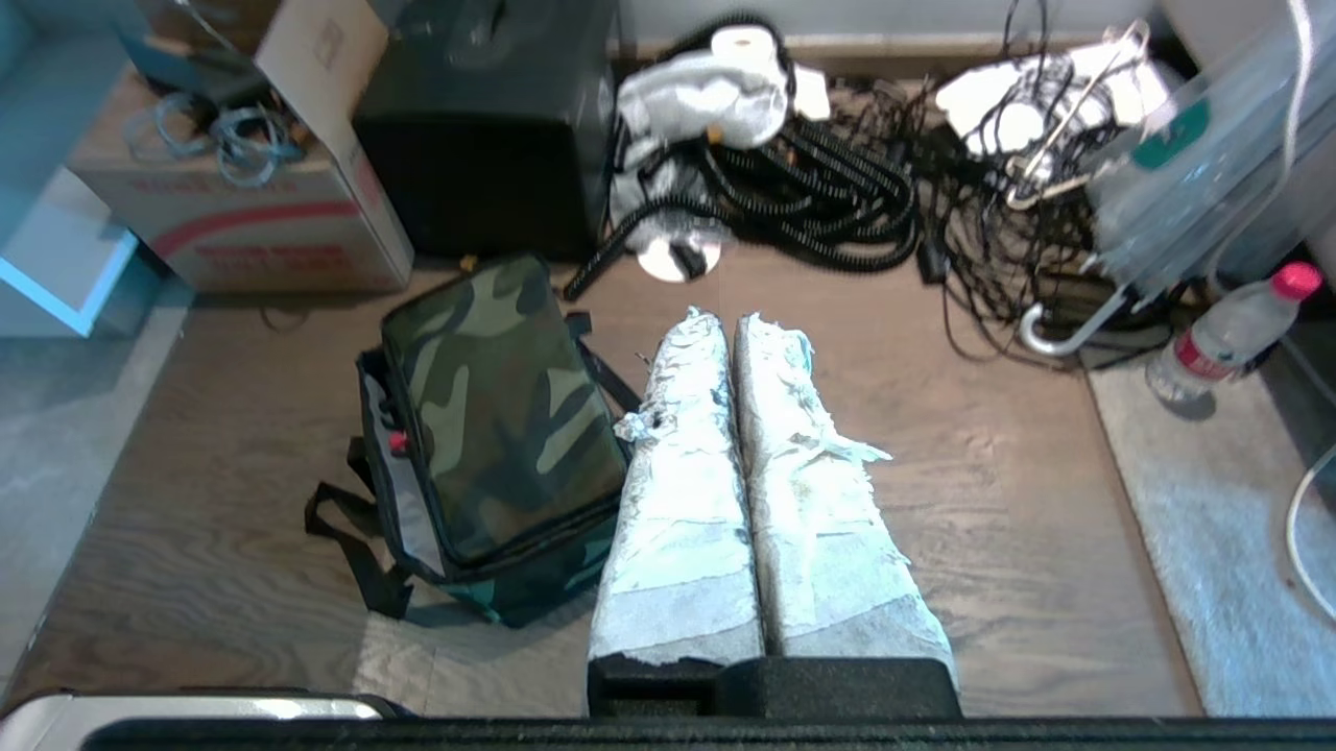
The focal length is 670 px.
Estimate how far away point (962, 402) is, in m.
0.819
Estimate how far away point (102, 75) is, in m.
0.995
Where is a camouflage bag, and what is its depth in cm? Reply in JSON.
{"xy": [488, 452], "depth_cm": 62.5}
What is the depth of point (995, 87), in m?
0.989
